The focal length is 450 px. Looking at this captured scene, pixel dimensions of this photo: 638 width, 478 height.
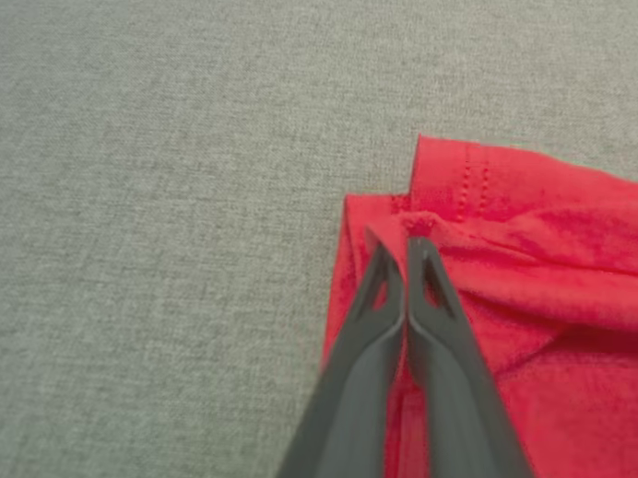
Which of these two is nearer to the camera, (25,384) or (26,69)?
(25,384)

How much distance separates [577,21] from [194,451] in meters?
0.228

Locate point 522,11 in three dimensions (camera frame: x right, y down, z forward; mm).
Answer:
(96, -110, 198)

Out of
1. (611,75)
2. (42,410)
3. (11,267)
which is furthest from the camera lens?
(611,75)

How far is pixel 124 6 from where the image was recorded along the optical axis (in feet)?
0.693

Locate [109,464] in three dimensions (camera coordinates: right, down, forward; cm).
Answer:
(-4.5, 4.9, 10.5)

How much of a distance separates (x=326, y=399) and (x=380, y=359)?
0.011m

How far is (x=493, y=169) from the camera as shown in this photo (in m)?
0.112

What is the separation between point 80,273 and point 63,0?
0.515 feet

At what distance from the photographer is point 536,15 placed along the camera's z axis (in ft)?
0.642

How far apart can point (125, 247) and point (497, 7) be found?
191 mm

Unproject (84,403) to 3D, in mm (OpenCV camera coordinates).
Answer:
(-53, 38, 112)

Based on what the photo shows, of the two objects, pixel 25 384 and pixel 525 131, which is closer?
pixel 25 384

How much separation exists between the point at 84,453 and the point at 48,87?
133 millimetres

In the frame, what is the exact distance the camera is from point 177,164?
150mm

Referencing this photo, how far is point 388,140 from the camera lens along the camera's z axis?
15.0cm

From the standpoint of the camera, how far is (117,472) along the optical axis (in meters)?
0.104

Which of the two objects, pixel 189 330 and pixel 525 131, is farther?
pixel 525 131

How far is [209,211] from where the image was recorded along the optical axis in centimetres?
13.8

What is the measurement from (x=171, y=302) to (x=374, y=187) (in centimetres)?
6.6

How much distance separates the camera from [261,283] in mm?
125

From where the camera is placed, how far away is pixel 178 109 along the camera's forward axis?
16.5 cm

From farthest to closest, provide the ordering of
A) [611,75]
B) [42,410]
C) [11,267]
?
1. [611,75]
2. [11,267]
3. [42,410]
